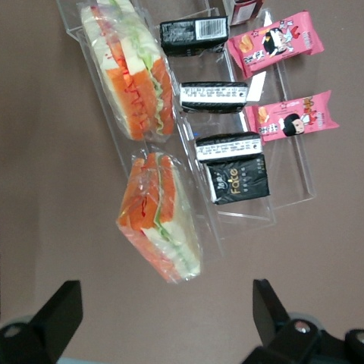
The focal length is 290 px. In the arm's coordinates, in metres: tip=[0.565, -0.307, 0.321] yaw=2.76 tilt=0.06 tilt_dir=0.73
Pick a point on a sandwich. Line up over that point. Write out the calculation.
Sandwich: pixel (158, 214)
Where the gripper would land: (179, 229)
Offset right in the image ≈ -0.015 m
Offset up in the image ≈ 0.014 m
Image right, in the arm's axes = (cos(yaw), sin(yaw)) = (cos(2.76), sin(2.76)) = (-0.928, 0.372)
Image up, in the arm's axes = (-sin(yaw), cos(yaw)) = (-0.372, -0.928)
Move = offset right · image right + offset up · image up = -0.015 · (-0.928, 0.372) + 0.014 · (-0.372, -0.928) = (0.009, -0.019) m
Goal = tip + move = (0.565, -0.307) + (0.009, -0.019) = (0.574, -0.326) m
Length of the move = √(0.009² + (-0.019)²) = 0.021 m
Lined up already (within 0.02 m)? 0.021 ≥ 0.02, so no
